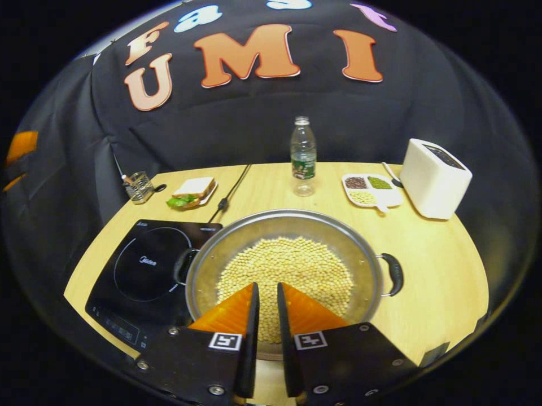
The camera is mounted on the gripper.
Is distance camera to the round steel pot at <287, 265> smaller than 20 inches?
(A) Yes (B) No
(A)
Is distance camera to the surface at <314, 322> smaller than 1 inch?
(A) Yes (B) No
(B)
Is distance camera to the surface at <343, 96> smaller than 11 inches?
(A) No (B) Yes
(A)
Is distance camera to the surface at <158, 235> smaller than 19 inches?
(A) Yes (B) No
(A)
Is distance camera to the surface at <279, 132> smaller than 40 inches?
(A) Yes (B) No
(A)
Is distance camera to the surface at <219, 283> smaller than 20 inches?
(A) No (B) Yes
(B)
